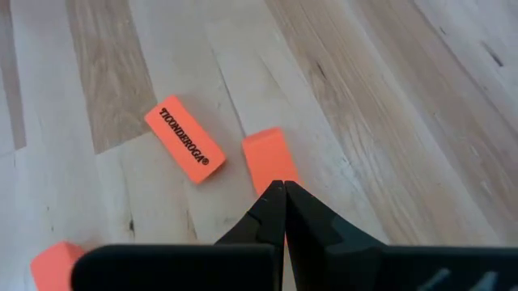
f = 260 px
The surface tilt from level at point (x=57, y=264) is 5 degrees.
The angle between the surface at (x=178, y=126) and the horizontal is 0 degrees.
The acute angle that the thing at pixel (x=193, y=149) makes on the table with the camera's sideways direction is 50 degrees.
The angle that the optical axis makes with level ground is 72 degrees.
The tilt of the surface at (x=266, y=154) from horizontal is 1 degree.
